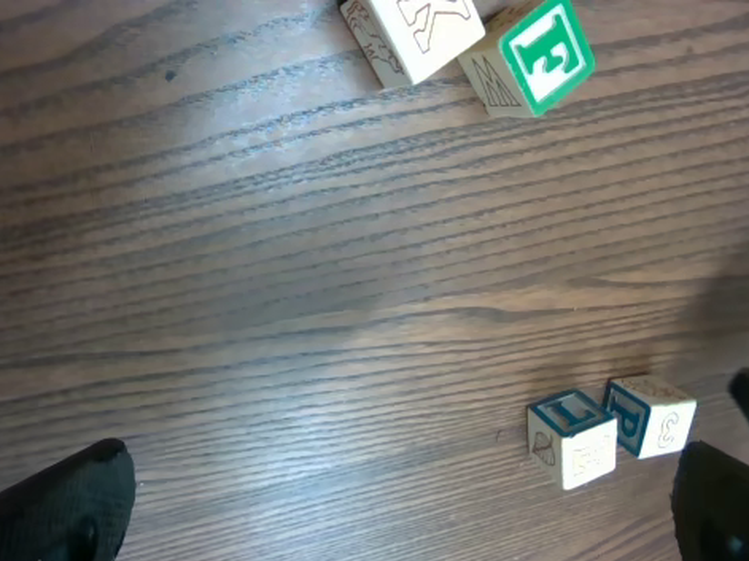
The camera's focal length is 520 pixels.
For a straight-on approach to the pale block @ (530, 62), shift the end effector 45 millimetres to the right and 64 millimetres up.
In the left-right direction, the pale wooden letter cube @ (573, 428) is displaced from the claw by 81 millimetres to the right.
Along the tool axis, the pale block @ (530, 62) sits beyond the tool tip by 113 millimetres.
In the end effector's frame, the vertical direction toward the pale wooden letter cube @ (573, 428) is down.
